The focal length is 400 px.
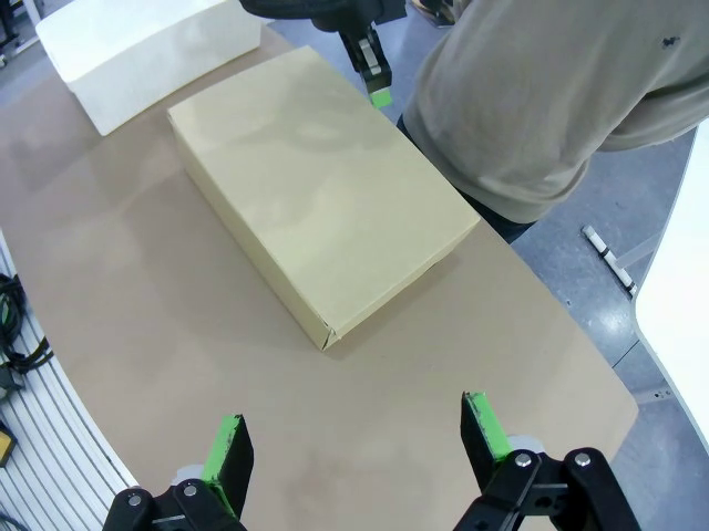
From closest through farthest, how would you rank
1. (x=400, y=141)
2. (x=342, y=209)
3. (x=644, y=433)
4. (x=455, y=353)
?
(x=342, y=209) < (x=400, y=141) < (x=455, y=353) < (x=644, y=433)

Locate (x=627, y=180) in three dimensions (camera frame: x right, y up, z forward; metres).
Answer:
(1.570, 0.533, 1.903)

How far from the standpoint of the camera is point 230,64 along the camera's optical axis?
623 mm

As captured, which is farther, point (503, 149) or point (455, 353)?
point (503, 149)

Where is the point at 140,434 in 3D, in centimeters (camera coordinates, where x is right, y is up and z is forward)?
(-25.9, -19.5, 41.3)

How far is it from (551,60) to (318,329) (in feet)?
1.425

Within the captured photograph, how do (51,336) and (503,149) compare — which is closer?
(51,336)

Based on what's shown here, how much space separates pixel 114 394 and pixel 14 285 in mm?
354

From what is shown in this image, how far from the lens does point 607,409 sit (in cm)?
51.1

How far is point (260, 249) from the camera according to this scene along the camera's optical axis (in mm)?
409

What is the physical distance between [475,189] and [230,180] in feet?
1.468

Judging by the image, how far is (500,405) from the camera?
19.33 inches

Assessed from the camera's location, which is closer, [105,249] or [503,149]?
[105,249]

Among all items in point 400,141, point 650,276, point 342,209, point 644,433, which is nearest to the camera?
point 342,209

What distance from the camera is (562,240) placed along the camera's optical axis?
5.491 ft

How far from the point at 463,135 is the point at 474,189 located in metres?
0.109

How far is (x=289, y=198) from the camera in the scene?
0.411 m

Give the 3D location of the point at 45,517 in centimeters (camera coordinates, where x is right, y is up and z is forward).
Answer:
(-52.0, -41.2, 43.9)

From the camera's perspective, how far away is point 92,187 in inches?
20.00

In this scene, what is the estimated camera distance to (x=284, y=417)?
0.449 metres

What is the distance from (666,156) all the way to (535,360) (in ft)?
8.602

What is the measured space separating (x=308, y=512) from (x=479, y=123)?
59.4 cm

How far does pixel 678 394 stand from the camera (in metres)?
0.552
